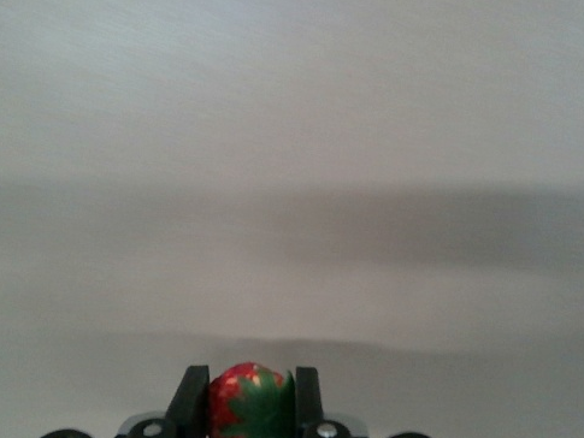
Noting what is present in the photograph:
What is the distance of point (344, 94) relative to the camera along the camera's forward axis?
17.1 cm

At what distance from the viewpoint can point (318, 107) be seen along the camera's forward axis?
0.173 meters

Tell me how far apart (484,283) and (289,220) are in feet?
0.262

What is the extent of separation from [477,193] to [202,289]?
114mm

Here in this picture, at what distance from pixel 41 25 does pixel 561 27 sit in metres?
0.188

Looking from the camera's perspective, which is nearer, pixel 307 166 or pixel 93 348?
pixel 307 166

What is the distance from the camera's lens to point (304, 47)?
16.9 centimetres

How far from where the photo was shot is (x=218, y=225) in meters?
0.185

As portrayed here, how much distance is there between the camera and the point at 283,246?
18.5 cm

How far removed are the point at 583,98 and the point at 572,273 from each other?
6.5cm

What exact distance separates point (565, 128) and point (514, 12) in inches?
1.75

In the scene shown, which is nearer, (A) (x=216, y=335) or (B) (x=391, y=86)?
(B) (x=391, y=86)

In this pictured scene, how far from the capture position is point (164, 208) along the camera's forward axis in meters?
0.186

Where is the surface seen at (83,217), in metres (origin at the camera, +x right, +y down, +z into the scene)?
(-0.085, -0.001, 0.189)

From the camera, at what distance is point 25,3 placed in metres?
0.173

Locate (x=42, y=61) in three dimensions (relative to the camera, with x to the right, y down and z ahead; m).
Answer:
(-0.096, -0.061, 0.177)

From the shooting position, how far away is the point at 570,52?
16.2 cm

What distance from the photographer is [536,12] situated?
0.527ft

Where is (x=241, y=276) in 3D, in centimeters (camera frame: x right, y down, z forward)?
(-2.1, 2.3, 18.9)

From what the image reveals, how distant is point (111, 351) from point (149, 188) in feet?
0.249
